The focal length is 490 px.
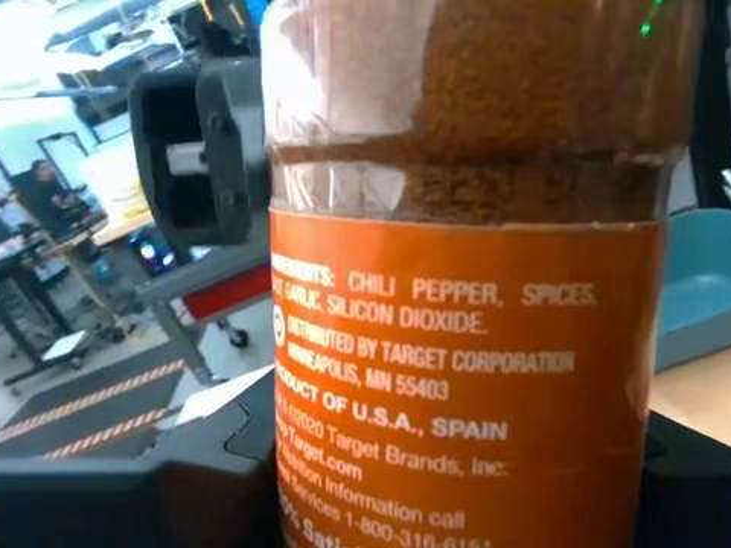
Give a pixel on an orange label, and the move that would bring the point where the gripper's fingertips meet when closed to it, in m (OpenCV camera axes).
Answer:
(463,335), offset (-0.004, -0.015, -0.068)

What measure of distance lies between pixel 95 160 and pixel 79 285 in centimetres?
257.7

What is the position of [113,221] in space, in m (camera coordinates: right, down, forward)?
(-1.082, -0.225, 2.132)

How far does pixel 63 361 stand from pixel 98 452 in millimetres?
1735

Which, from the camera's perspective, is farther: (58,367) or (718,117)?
(58,367)

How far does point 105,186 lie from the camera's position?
2122 mm

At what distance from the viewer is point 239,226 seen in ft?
0.554

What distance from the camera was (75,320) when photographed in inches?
168.49

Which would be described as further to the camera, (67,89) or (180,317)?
(67,89)

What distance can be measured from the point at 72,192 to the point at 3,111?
40.41 inches

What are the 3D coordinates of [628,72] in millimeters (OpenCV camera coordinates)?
(21, -16, 39)

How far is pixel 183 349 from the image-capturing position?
240.2cm

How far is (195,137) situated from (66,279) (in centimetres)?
475.1

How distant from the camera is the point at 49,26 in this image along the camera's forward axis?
4088mm

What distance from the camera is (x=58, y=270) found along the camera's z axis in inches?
163.89

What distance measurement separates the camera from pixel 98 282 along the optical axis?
4069mm

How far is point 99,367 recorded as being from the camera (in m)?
3.599

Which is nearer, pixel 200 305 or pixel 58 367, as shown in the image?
pixel 200 305
